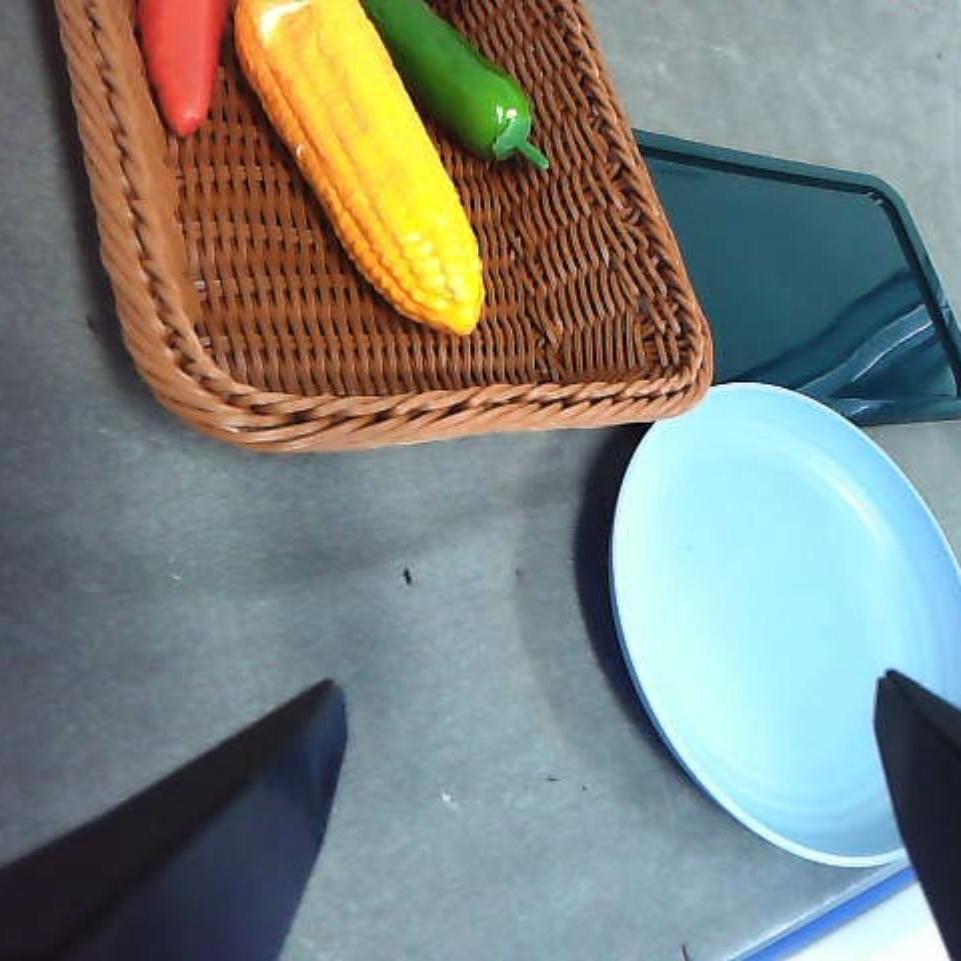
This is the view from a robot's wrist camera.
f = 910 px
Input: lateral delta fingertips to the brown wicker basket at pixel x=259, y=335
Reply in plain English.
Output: Best guess: 0.118 m to the left.
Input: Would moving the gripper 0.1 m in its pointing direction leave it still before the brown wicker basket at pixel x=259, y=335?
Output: Yes
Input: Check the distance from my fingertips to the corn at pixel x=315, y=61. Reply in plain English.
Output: About 0.262 m straight-line.
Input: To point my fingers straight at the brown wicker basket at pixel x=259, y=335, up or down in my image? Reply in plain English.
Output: In the picture, up.
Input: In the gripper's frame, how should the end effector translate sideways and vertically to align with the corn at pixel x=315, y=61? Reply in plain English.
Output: It's 0.099 m to the left and 0.095 m up.
